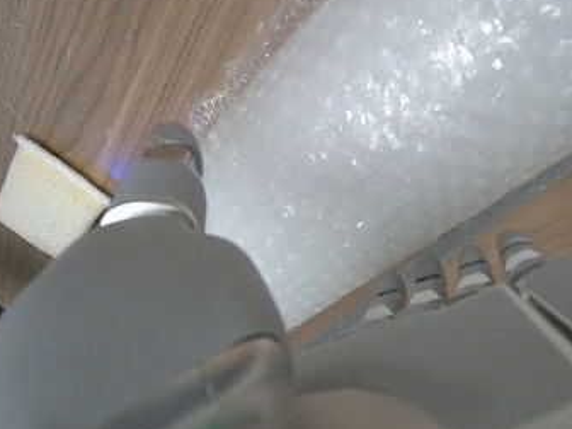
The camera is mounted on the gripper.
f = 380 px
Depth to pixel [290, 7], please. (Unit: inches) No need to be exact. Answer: 10 in.
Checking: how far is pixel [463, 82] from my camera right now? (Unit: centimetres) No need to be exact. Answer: 12 cm.
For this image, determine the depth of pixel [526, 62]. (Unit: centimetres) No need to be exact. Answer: 11 cm.
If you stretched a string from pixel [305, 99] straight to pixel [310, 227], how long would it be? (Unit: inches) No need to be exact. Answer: 2 in.
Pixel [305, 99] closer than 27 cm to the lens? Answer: Yes.
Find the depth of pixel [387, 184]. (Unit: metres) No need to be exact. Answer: 0.15 m.
